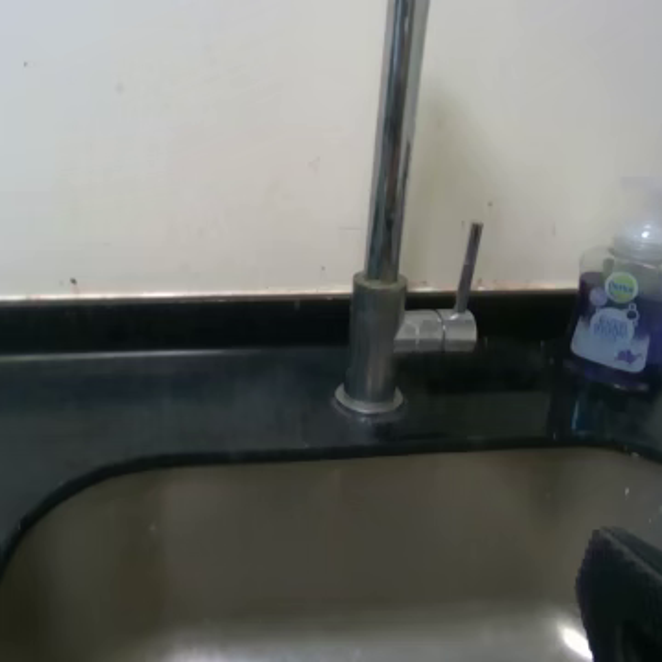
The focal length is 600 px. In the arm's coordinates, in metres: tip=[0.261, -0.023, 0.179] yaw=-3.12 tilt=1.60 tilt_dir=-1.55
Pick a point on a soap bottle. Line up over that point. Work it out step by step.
Soap bottle: at (635, 284)
Going straight down, the gripper lands: below the picture
Error right in the picture ~ 0.254 m
Error up in the picture ~ 0.349 m
Picture right, in the arm's axes = (cos(yaw), sin(yaw)) = (cos(-3.12), sin(-3.12)) = (-1.000, -0.022)
Picture up, in the arm's axes = (-sin(yaw), cos(yaw)) = (0.022, -1.000)
Move = error right * picture right + error up * picture up = 0.254 * (-1.000, -0.022) + 0.349 * (0.022, -1.000) = (-0.246, -0.355) m
New position = tip + move = (0.261, -0.023) + (-0.246, -0.355) = (0.015, -0.378) m
Distance to move = sqrt((-0.246)**2 + (-0.355)**2) = 0.432 m
Lined up before moving (within 0.02 m)? 0.432 >= 0.02, so no
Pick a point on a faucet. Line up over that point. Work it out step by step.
Faucet: at (390, 330)
Going straight down, the gripper lands: below the picture
Error right in the picture ~ 0.062 m
Error up in the picture ~ 0.294 m
Picture right, in the arm's axes = (cos(yaw), sin(yaw)) = (cos(-3.12), sin(-3.12)) = (-1.000, -0.022)
Picture up, in the arm's axes = (-sin(yaw), cos(yaw)) = (0.022, -1.000)
Move = error right * picture right + error up * picture up = 0.062 * (-1.000, -0.022) + 0.294 * (0.022, -1.000) = (-0.056, -0.295) m
New position = tip + move = (0.261, -0.023) + (-0.056, -0.295) = (0.205, -0.318) m
Distance to move = sqrt((-0.056)**2 + (-0.295)**2) = 0.300 m
Lined up before moving (within 0.02 m)? 0.300 >= 0.02, so no
